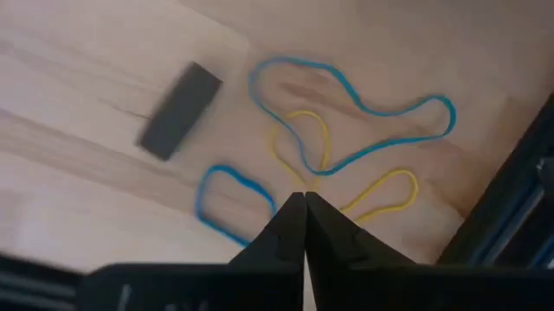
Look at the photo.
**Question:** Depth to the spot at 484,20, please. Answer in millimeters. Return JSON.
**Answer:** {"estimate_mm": 176}

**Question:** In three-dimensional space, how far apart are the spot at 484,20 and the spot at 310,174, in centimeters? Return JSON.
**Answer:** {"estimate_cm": 14.8}

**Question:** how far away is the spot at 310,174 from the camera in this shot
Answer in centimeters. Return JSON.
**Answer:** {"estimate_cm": 19.2}

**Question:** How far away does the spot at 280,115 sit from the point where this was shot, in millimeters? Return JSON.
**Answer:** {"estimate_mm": 176}

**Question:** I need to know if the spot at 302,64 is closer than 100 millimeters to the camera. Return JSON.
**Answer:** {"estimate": false}

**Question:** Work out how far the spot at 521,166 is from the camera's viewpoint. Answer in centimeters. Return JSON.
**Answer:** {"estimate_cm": 20.7}

